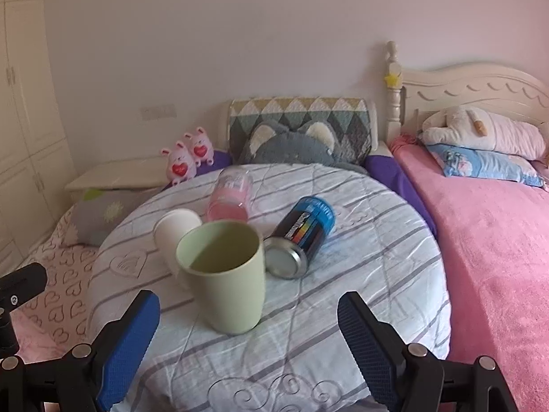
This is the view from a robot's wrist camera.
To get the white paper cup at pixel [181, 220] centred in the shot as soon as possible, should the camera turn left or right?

Left

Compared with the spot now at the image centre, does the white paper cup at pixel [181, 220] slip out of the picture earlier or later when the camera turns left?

Later

